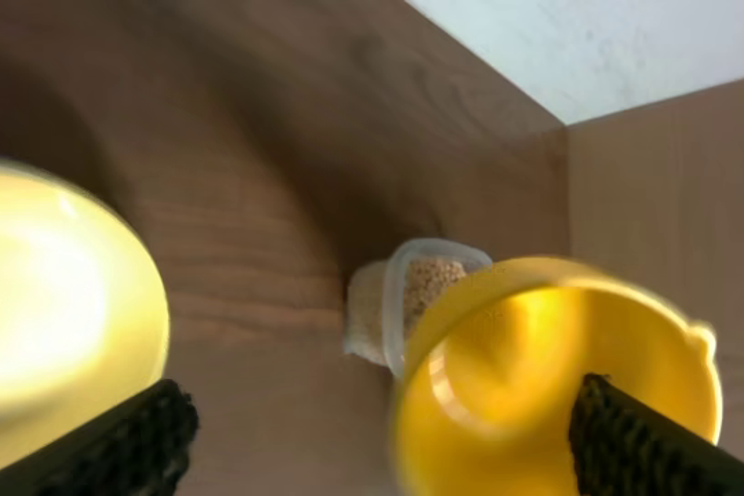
**Question:** Along the tool's pointing axis, how far past the tip is the little pale yellow-green bowl @ x=55, y=302?
**Answer:** approximately 9.2 centimetres

**Question:** what sideways move puts the gripper in line with the little pale yellow-green bowl @ x=55, y=302?
**Answer:** left by 14.3 centimetres

